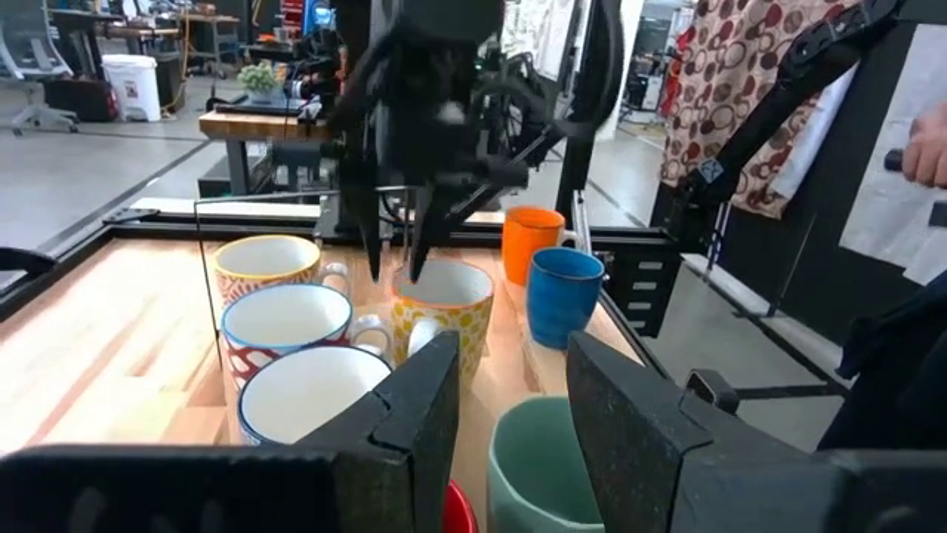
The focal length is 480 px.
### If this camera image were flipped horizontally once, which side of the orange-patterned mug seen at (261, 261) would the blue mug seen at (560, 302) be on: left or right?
left

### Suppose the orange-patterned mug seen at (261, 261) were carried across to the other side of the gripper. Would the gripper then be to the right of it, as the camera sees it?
no

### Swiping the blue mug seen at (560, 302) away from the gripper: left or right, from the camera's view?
right

